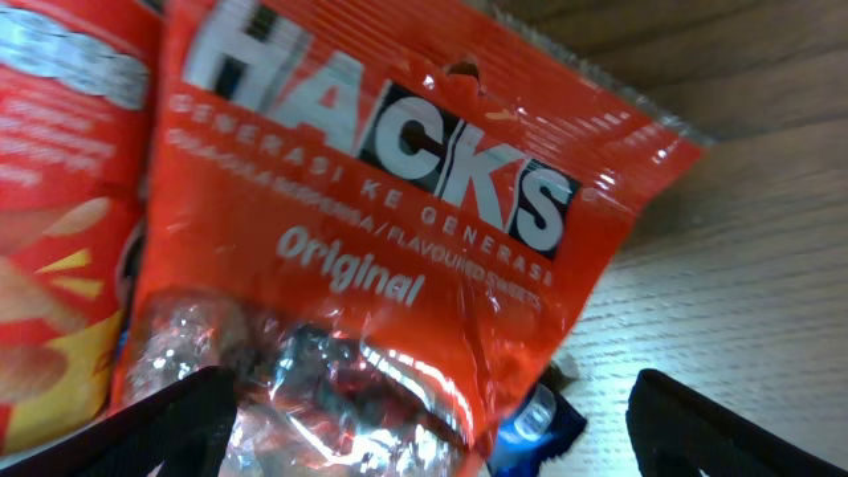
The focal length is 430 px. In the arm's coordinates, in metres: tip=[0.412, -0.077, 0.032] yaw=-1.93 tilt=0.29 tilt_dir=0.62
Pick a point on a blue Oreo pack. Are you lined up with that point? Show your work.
Blue Oreo pack: at (539, 431)
Going straight down, the gripper lands at: (422, 391)
Error right in the image ≈ 0.027 m
Error up in the image ≈ -0.026 m
Image right, in the arm's axes = (cos(yaw), sin(yaw)) = (cos(-1.93), sin(-1.93)) = (-0.352, -0.936)
Image up, in the arm's axes = (-sin(yaw), cos(yaw)) = (0.936, -0.352)
Move = error right × image right + error up × image up = 0.027 × (-0.352, -0.936) + (-0.026) × (0.936, -0.352) = (-0.034, -0.016) m
Target = tip + move = (0.412, -0.077) + (-0.034, -0.016) = (0.378, -0.093) m
Length of the move = √((-0.034)² + (-0.016)²) = 0.038 m
Lined up (within 0.02 m)? 0.038 ≥ 0.02, so no
